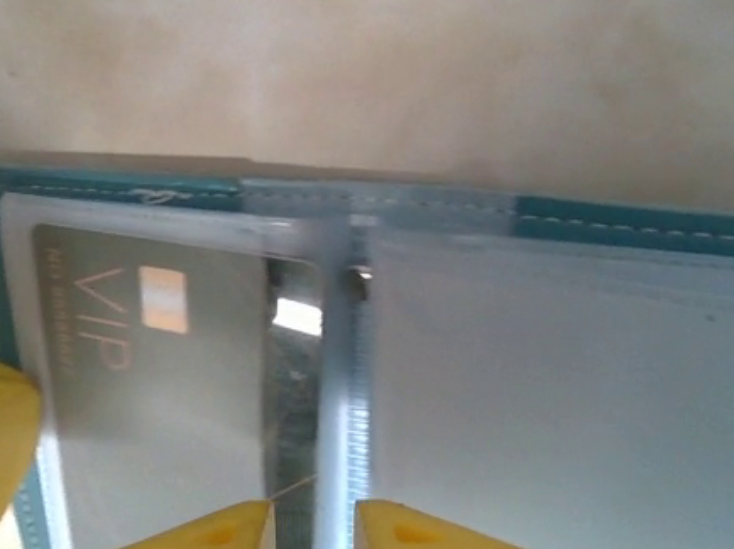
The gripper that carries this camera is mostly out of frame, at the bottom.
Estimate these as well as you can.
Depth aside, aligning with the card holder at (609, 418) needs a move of 4.6 cm to the right and 0.8 cm up.
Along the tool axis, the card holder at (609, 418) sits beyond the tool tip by 1.5 cm.
